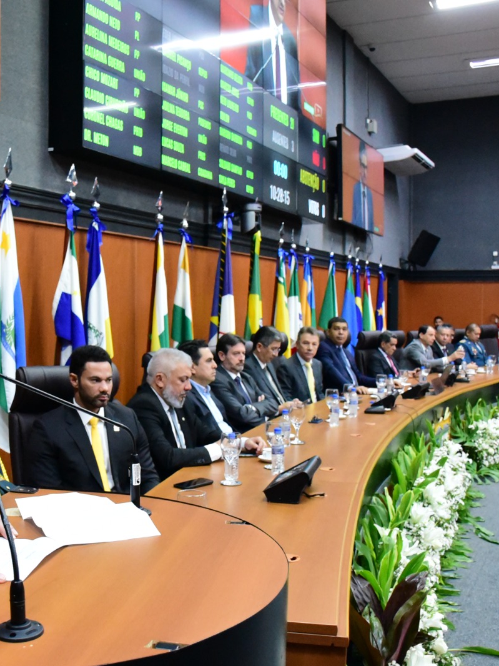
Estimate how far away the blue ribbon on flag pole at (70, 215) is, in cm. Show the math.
Edges: (66, 194), (74, 231)
Physical size ≈ 22.6 cm
Size in pixels = √((74 - 66)² + (231 - 194)²) = 38 px
Focal length ≈ 710 px
Distance = focal length · physical size / size in pixels = 710 · 22.6 / 38 = 422.3 cm
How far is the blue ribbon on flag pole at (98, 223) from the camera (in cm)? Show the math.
Edges: (90, 207), (102, 243)
Physical size ≈ 23.4 cm
Size in pixels = √((102 - 90)² + (243 - 207)²) = 38 px
Distance = focal length · physical size / size in pixels = 710 · 23.4 / 38 = 437.2 cm
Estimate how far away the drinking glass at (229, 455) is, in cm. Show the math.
Edges: (230, 432), (230, 486)
Physical size ≈ 19.3 cm
Size in pixels = 486 - 432 = 54 px
Distance = focal length · physical size / size in pixels = 710 · 19.3 / 54 = 253.8 cm
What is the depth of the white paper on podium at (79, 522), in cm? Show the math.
Edges: (16, 500), (160, 533)
Physical size ≈ 30.4 cm
Size in pixels = √((160 - 16)² + (533 - 500)²) = 148 px
Distance = focal length · physical size / size in pixels = 710 · 30.4 / 148 = 145.8 cm
